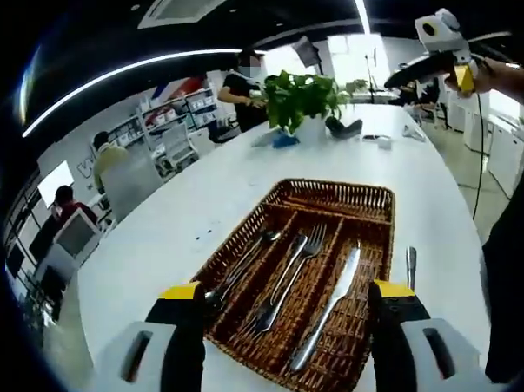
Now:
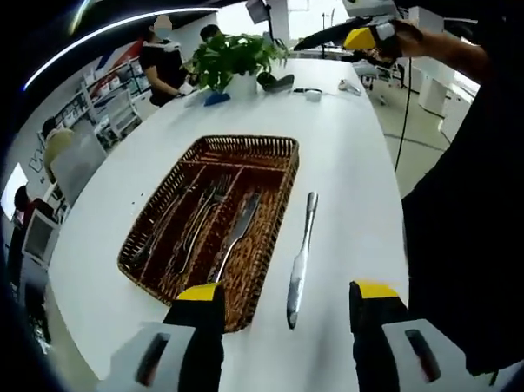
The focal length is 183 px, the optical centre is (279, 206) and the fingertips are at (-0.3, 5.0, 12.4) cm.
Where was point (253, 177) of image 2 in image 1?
[352, 229]
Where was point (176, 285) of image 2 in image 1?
[257, 343]
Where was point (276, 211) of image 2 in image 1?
[381, 268]
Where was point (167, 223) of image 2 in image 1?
[253, 272]
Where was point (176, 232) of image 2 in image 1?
[260, 283]
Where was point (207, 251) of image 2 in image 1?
[307, 310]
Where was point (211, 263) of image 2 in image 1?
[306, 323]
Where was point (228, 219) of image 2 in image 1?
[328, 275]
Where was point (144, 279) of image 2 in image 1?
[216, 333]
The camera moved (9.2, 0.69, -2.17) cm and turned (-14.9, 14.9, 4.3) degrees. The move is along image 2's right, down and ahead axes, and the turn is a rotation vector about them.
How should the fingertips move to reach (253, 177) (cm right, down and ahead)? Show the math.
Same point in image 1: (352, 229)
Lens distortion: too large to triangulate
Depth by eye ≈ 33.3 cm
Right of the camera = (x - centre x) × depth / focal length = (253 - 279) × 33.3 / 183 = -4.7 cm
Down from the camera = (y - centre y) × depth / focal length = (177 - 206) × 33.3 / 183 = -5.3 cm
From the fingertips = (right, down, depth) - fingertips = (-4.7, -5.3, 33.3) - (-0.3, 5.0, 12.4) = (-4.4, -10.3, 20.9) cm
Between the fingers? no
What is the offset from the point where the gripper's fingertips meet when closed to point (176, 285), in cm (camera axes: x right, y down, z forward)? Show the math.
Same point in image 1: (257, 343)
Lens distortion: too large to triangulate
Depth by eye ≈ 23.6 cm
Right of the camera ≈ -16.2 cm
Down from the camera ≈ 12.6 cm
From the fingertips = (right, down, depth) - fingertips = (-16.2, 12.6, 23.6) - (-0.3, 5.0, 12.4) = (-15.9, 7.6, 11.2) cm
Between the fingers? no
